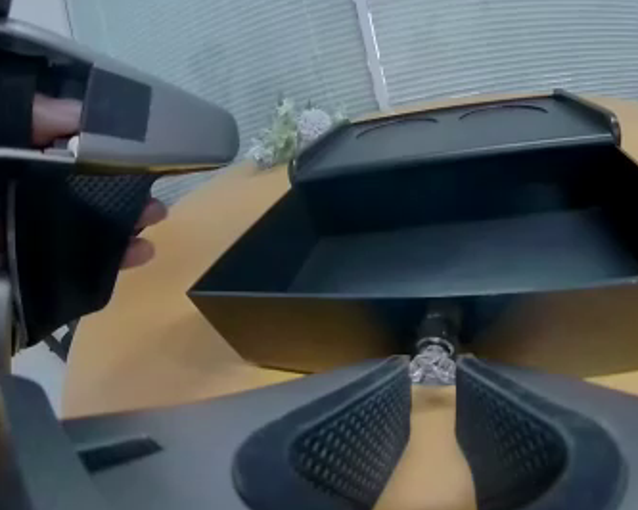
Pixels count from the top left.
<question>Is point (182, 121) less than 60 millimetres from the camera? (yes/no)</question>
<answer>No.</answer>
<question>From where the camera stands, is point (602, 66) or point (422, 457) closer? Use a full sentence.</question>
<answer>Point (602, 66) and point (422, 457) differ in depth, and the closer of them is point (422, 457).</answer>
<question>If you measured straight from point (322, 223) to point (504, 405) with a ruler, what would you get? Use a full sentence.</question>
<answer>The actual distance between point (322, 223) and point (504, 405) is close to 180 millimetres.</answer>
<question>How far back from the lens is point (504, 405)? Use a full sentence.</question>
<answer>As far as I can tell, point (504, 405) is 67 millimetres from the camera.</answer>
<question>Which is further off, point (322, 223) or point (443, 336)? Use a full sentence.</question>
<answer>Of point (322, 223) and point (443, 336), the more distant from the viewpoint is point (322, 223).</answer>
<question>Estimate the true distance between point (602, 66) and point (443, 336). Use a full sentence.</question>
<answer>Measured point to point, point (602, 66) and point (443, 336) are 1160 millimetres apart.</answer>
